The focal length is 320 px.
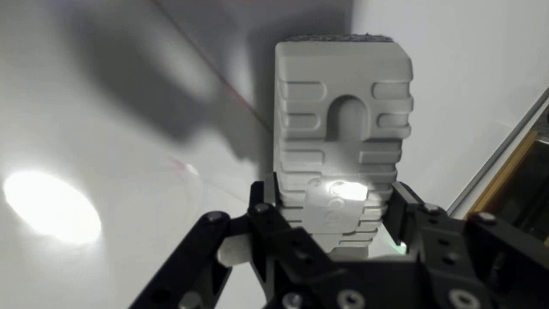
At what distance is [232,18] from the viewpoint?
0.14 meters

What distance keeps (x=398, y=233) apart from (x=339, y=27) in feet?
0.37

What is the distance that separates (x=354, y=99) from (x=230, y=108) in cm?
6.4

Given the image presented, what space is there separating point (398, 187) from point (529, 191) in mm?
2629

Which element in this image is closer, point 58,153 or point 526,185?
point 58,153

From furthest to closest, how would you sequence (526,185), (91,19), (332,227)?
1. (526,185)
2. (332,227)
3. (91,19)

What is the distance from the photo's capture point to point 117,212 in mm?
159

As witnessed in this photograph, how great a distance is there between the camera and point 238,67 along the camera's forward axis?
155 mm

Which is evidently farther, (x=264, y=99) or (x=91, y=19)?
(x=264, y=99)

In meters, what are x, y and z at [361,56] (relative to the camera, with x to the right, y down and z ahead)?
(0.035, -0.039, 0.127)

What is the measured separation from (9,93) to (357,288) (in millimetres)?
132

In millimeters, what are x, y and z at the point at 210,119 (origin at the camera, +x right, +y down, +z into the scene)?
(-33, -18, 161)

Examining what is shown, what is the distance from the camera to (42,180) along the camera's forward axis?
134 millimetres

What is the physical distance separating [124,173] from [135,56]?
0.183 feet

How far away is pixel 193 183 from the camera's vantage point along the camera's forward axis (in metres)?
0.17

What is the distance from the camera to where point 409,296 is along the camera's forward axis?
0.282ft

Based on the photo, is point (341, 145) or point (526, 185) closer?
point (341, 145)

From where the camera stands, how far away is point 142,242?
173 millimetres

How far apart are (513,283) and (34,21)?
0.600 ft

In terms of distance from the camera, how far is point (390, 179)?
0.15 metres

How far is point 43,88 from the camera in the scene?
0.12 m

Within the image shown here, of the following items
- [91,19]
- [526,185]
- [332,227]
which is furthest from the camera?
[526,185]

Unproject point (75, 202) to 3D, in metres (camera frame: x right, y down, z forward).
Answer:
(-0.091, 0.022, 0.145)
